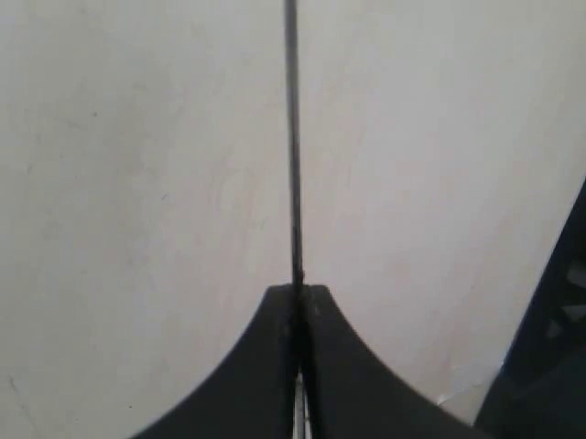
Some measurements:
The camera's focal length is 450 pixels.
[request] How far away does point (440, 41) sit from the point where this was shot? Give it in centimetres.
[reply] 26.9 centimetres
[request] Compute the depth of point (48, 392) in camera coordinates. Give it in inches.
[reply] 12.1 inches
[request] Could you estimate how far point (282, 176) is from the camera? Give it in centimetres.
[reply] 28.2 centimetres
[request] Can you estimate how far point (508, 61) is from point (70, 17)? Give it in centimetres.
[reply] 25.7 centimetres
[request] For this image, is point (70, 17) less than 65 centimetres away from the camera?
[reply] yes
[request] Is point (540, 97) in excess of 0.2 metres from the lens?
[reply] yes
